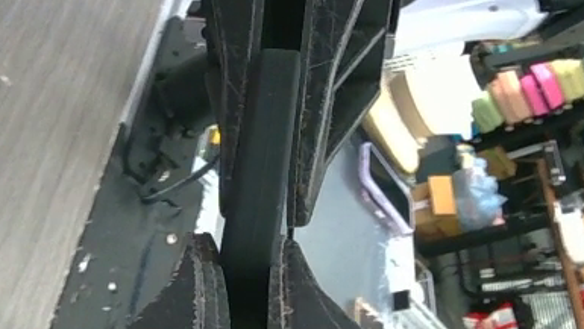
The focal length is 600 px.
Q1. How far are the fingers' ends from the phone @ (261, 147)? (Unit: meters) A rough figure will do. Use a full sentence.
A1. From the fingertips, the distance to the phone @ (261, 147) comes to 0.03 m.

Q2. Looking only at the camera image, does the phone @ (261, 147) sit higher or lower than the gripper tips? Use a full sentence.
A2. The phone @ (261, 147) is higher in the camera image.

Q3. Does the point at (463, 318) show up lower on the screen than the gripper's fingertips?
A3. Yes.

